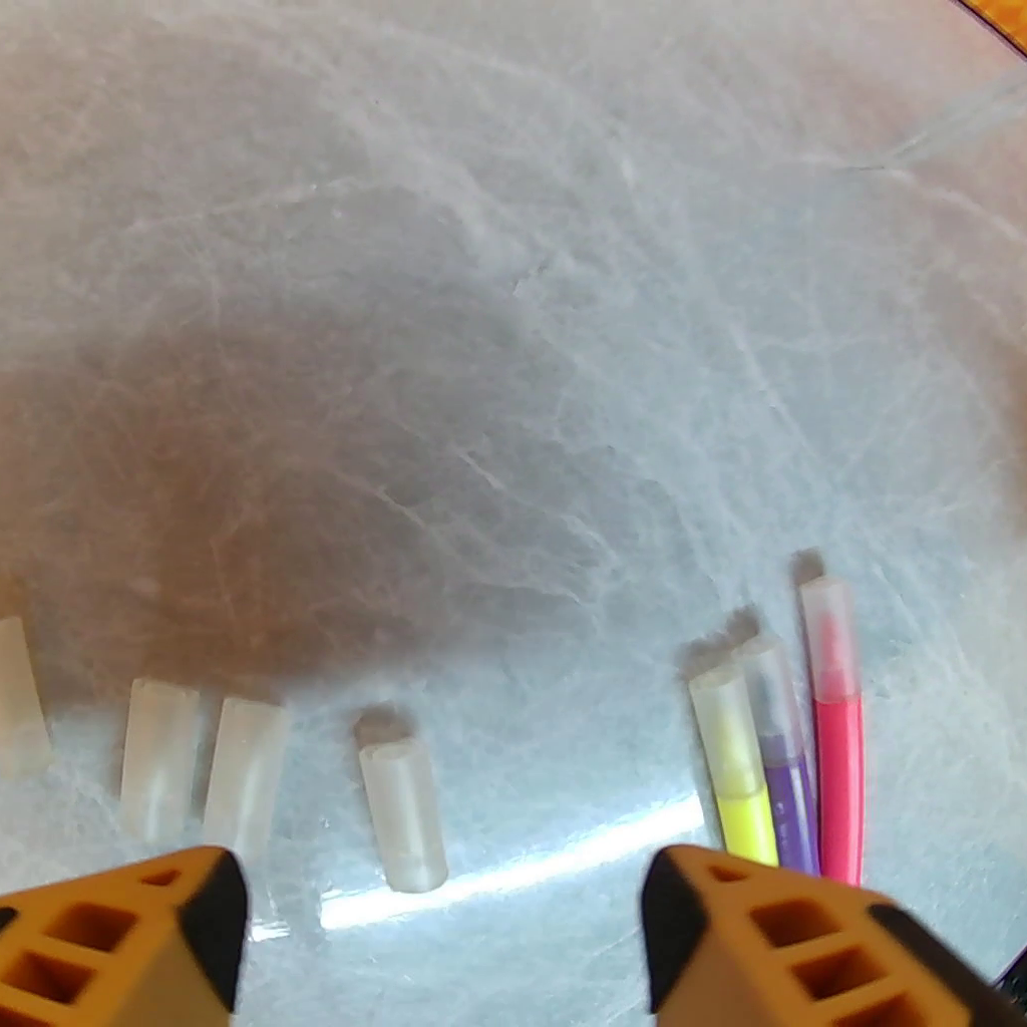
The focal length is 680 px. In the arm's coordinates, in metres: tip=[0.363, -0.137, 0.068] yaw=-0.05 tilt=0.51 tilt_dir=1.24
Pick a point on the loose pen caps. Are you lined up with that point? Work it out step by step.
Loose pen caps: at (402, 810)
Spot straight below the gripper: (350, 741)
Offset right in the image ≈ 0.011 m
Offset up in the image ≈ -0.016 m
Image right, in the arm's axes = (cos(yaw), sin(yaw)) = (cos(-0.05), sin(-0.05)) = (0.999, -0.050)
Image up, in the arm's axes = (-sin(yaw), cos(yaw)) = (0.050, 0.999)
Move = offset right · image right + offset up · image up = 0.011 · (0.999, -0.050) + (-0.016) · (0.050, 0.999) = (0.010, -0.017) m
Goal = tip + move = (0.363, -0.137) + (0.010, -0.017) = (0.373, -0.154) m
Length of the move = √(0.010² + (-0.017)²) = 0.01972 m
Lined up (within 0.02 m)? 0.01972 < 0.02, so yes
